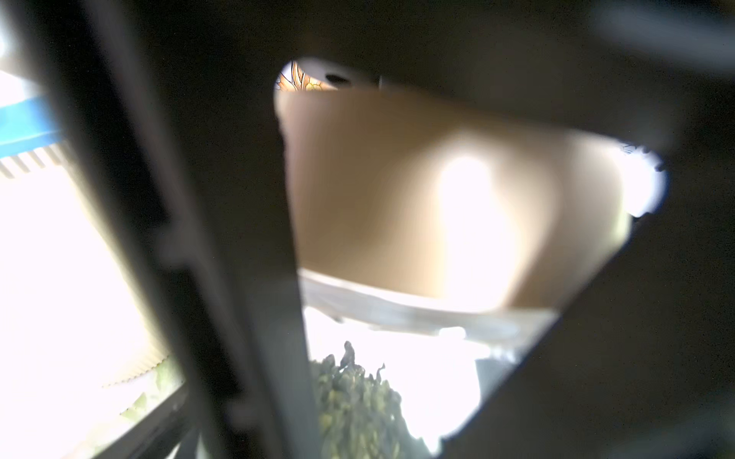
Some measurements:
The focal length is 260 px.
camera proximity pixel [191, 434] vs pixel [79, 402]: Pixel [191, 434].
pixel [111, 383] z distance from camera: 23.4 cm.
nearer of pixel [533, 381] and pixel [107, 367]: Pixel [533, 381].
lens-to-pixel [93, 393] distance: 22.8 cm.
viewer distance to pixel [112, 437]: 20.9 cm.
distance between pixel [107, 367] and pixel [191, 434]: 26.5 cm.
